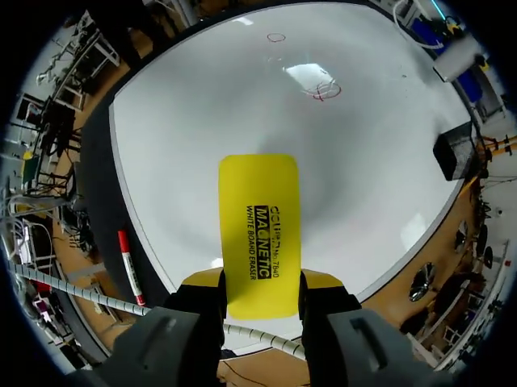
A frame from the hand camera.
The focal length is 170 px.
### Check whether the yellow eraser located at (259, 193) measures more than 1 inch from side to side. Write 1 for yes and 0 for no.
1

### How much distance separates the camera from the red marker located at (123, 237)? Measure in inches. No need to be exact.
8

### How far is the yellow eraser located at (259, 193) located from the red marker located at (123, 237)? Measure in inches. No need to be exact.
10

